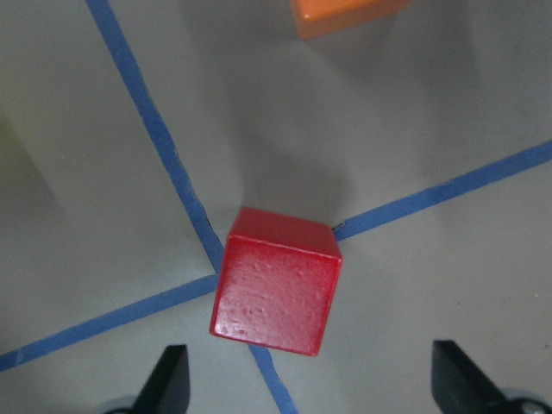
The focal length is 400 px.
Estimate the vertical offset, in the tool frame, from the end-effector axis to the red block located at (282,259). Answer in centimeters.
up: 3.6 centimetres
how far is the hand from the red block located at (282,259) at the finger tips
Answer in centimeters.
3.9 centimetres
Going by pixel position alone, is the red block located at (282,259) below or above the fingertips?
above
